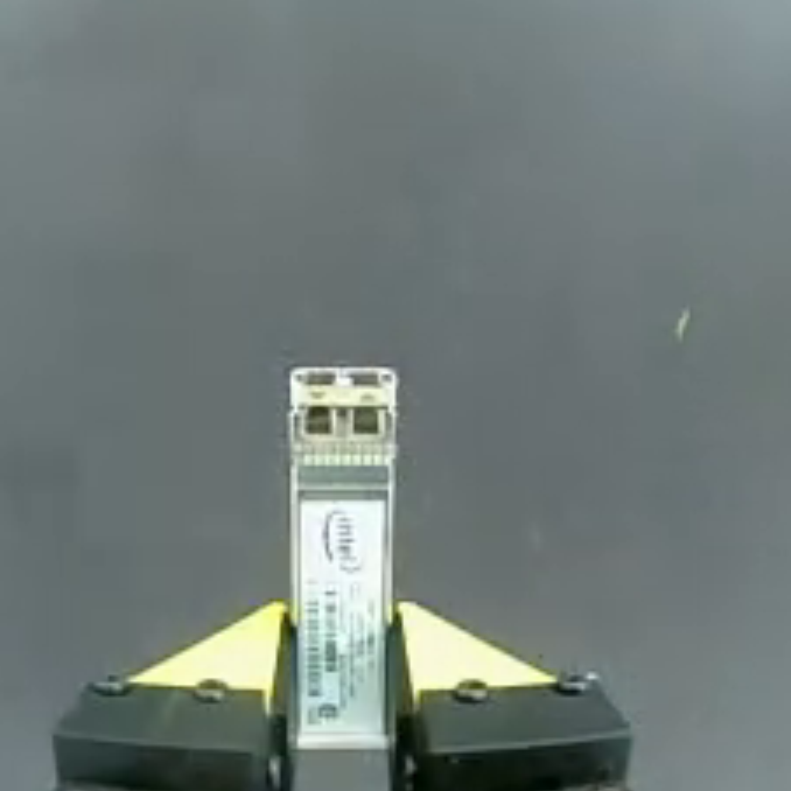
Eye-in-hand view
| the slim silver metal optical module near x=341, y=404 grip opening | 0.5 inches |
